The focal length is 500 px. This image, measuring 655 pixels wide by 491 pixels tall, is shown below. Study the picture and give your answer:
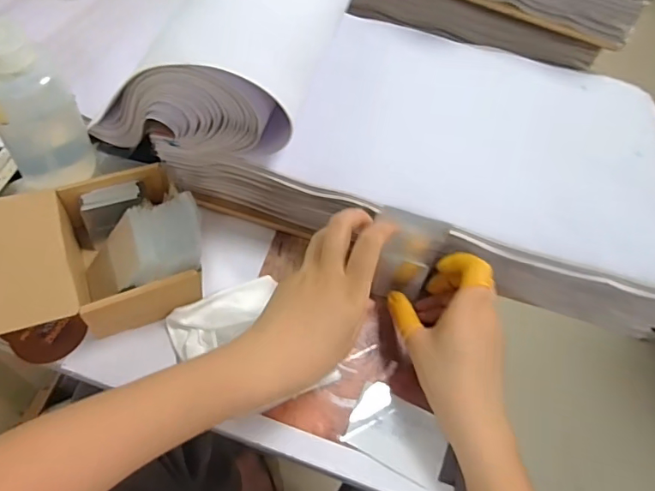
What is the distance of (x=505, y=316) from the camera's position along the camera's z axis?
1.459 metres

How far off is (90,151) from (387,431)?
1.272ft

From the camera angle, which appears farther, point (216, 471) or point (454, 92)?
point (216, 471)

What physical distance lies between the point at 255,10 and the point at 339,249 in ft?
0.983

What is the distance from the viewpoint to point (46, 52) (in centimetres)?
48.5

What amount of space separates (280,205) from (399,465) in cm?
23.2

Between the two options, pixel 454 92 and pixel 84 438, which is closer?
pixel 84 438

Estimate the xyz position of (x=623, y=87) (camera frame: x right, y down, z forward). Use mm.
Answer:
(297, -161, 542)

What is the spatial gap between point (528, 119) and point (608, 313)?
222mm

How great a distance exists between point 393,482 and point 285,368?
12.8 cm

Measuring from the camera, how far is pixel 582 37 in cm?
56.7

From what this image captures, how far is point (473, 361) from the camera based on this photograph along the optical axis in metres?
0.391

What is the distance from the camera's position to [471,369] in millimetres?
391

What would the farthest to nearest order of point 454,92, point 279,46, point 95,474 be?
point 454,92, point 279,46, point 95,474

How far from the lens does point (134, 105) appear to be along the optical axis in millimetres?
437

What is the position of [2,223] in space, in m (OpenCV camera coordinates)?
(-0.273, -0.018, 0.389)

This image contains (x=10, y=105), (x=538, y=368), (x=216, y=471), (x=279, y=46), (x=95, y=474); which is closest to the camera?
(x=95, y=474)

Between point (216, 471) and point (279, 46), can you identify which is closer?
point (279, 46)

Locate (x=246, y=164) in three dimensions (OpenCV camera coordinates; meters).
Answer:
(-0.072, -0.071, 0.426)

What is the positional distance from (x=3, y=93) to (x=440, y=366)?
15.83 inches

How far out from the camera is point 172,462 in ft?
2.183

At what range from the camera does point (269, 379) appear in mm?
357

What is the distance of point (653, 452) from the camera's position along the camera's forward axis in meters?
1.328
